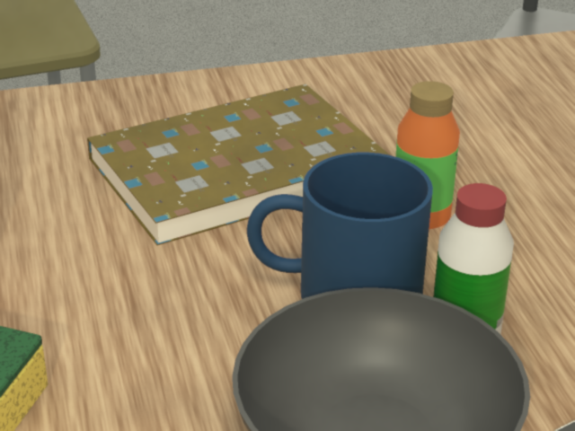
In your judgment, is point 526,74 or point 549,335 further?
point 526,74

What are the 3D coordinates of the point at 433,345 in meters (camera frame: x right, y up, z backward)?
(0.090, -0.080, -0.738)

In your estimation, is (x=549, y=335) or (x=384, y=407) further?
(x=549, y=335)

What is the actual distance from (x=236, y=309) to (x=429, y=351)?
0.14 m

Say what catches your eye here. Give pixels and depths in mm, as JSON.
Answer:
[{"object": "mug", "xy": [353, 241], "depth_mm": 745}]

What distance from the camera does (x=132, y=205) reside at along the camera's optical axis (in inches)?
35.29

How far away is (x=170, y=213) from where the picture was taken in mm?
861

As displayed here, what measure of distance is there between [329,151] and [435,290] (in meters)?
0.21

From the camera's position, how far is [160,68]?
10.099 ft

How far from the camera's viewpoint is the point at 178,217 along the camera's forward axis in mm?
861

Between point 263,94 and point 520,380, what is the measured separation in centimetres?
41.5

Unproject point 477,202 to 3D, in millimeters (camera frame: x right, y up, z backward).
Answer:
(115, 8, -723)

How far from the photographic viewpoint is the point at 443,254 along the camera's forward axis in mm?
742

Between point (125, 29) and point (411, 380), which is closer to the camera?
point (411, 380)

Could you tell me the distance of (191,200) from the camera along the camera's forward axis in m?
0.88

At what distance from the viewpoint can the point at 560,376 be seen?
75.0 cm

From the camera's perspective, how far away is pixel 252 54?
10.345ft

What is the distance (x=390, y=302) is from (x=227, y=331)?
11.2cm
